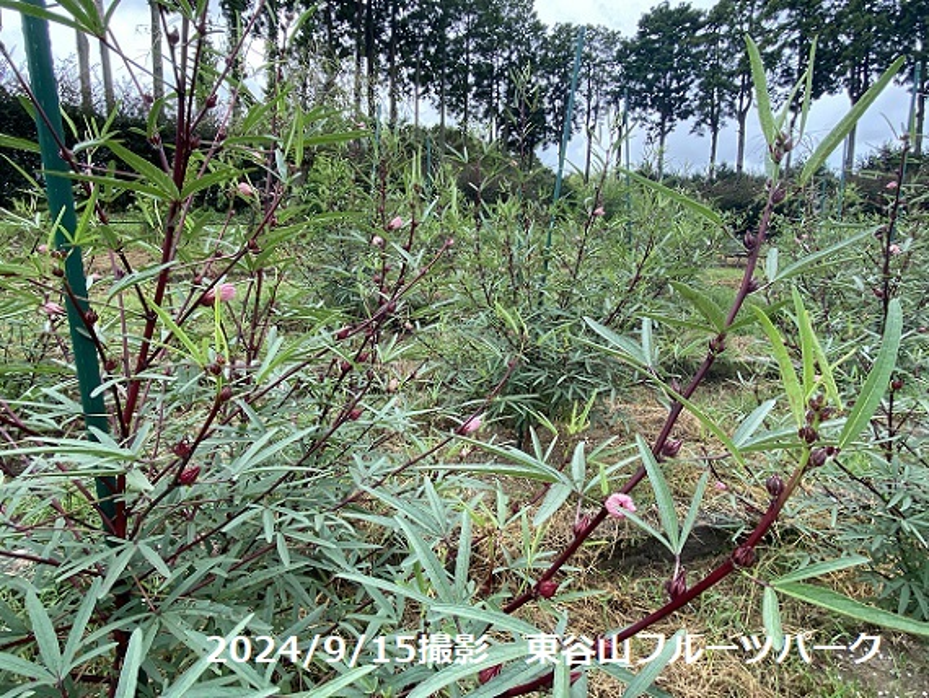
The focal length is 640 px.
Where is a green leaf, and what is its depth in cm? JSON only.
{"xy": [876, 377], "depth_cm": 44.8}
